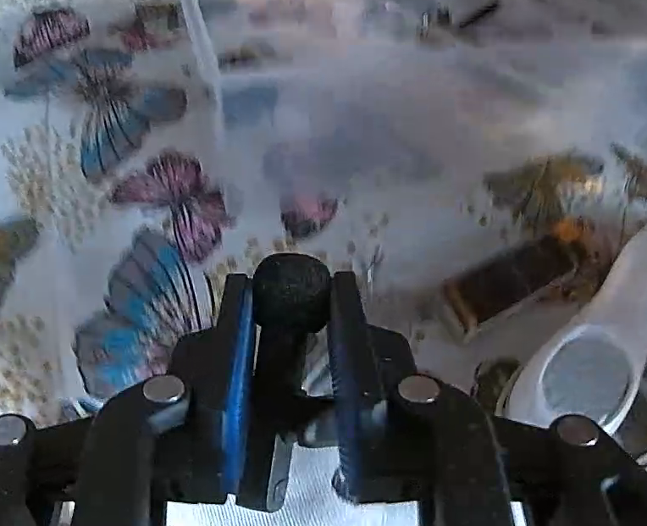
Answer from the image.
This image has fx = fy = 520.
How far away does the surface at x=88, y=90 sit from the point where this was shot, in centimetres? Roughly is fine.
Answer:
23
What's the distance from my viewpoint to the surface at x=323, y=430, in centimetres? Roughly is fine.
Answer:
11
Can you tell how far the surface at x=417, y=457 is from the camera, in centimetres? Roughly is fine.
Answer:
8
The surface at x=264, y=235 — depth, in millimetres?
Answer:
200
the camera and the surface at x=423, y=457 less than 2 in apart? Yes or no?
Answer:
No
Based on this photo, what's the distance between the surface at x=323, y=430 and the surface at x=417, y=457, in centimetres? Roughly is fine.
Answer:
4
